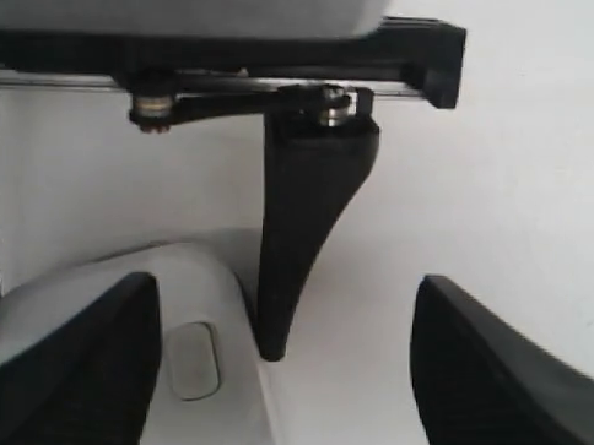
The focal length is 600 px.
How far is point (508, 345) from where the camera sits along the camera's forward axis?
0.09 meters

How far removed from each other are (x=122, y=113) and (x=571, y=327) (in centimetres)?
15.6

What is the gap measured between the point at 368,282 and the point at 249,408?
55 mm

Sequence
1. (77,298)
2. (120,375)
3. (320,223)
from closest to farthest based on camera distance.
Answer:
(120,375), (320,223), (77,298)

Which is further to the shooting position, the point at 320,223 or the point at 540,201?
the point at 540,201

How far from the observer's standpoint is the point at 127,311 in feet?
0.33

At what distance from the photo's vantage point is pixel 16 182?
197mm

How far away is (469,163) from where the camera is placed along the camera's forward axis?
195 mm

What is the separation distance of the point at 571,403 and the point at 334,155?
0.07m

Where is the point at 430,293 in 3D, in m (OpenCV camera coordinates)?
(0.024, 0.013, 0.110)

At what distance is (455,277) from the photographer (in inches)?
7.29

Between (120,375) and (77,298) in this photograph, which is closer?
(120,375)

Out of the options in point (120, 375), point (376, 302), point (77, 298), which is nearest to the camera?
point (120, 375)

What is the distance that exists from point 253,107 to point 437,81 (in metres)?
0.04

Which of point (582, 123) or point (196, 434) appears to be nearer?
point (196, 434)

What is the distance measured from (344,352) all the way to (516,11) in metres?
0.13

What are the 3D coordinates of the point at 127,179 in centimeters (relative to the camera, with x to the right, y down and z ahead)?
(-5.6, -1.4, 19.7)

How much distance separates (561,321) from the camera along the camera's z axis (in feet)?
0.59

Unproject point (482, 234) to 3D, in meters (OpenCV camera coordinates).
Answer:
(0.057, 0.004, 0.188)

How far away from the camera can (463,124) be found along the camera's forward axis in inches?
7.82

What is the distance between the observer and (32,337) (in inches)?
6.19

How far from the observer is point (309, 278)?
0.611 ft

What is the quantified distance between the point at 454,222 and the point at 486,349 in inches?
4.10
